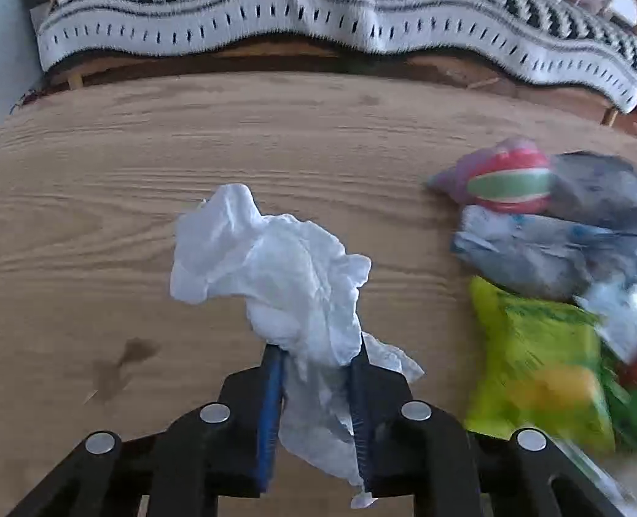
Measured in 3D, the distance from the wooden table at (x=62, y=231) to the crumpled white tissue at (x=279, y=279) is 0.188 meters.
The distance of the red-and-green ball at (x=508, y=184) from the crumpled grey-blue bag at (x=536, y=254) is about 0.042 meters.
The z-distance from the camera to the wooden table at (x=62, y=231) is 0.213 meters.
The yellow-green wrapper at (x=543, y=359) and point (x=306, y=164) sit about 0.194 meters from each other.
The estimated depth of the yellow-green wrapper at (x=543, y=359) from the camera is 0.133 meters.
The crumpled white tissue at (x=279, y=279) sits 0.119 meters from the camera.
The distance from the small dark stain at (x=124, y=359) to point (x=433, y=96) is 0.340 meters.
